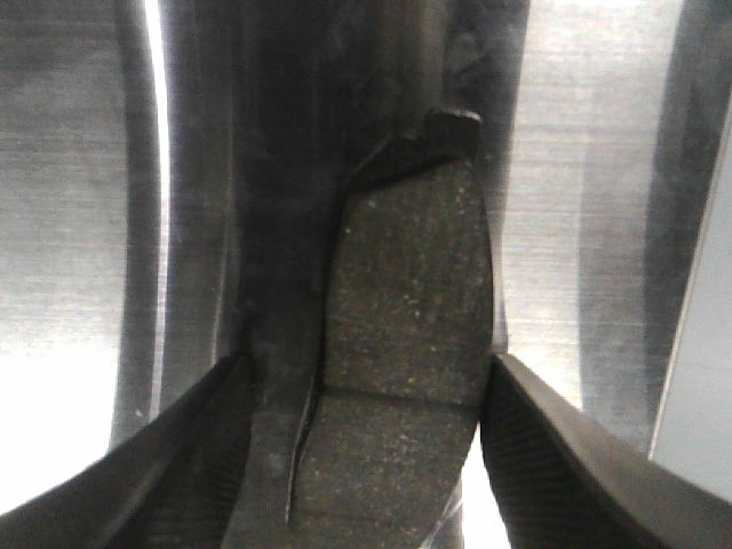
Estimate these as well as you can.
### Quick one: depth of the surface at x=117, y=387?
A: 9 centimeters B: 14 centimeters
B

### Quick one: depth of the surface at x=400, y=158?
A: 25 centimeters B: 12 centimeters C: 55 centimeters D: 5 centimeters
B

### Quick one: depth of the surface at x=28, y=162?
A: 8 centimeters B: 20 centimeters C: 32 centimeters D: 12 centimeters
D

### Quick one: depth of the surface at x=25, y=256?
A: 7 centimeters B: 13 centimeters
B

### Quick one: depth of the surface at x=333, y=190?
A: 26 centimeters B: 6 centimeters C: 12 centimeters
C

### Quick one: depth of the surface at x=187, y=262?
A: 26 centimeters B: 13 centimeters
B

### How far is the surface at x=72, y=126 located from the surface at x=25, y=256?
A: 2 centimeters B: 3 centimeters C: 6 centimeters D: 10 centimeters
B

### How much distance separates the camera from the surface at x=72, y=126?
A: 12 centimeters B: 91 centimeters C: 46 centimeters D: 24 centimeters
A

